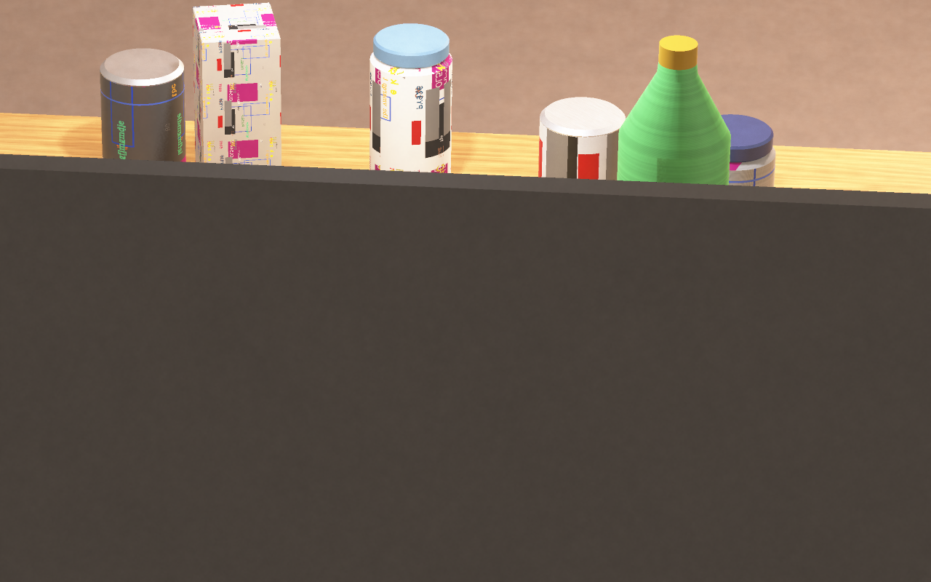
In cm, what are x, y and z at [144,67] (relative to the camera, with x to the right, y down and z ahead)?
(-28.2, -19.6, 364.1)

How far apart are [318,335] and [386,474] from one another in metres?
0.106

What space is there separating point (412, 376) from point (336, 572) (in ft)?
0.502

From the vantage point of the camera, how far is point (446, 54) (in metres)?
3.615

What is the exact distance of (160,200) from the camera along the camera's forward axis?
8.293ft

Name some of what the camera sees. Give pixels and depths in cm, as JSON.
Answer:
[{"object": "can", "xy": [142, 105], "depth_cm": 362.5}]

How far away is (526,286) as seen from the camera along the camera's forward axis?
99.92 inches

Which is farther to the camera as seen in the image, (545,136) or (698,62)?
(698,62)

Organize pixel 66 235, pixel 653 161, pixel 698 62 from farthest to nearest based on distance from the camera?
pixel 698 62 → pixel 653 161 → pixel 66 235

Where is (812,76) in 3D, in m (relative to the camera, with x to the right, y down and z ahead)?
(0.472, -0.291, 5.640)

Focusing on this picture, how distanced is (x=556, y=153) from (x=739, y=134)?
0.566ft

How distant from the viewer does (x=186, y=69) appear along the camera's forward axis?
18.481 ft

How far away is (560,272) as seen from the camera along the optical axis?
253.2 centimetres

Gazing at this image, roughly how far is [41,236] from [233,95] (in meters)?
0.997

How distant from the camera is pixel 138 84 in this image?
11.865ft

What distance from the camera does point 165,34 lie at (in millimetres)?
5733

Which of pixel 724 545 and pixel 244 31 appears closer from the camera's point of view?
pixel 724 545

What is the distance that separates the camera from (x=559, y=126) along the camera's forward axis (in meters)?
3.546
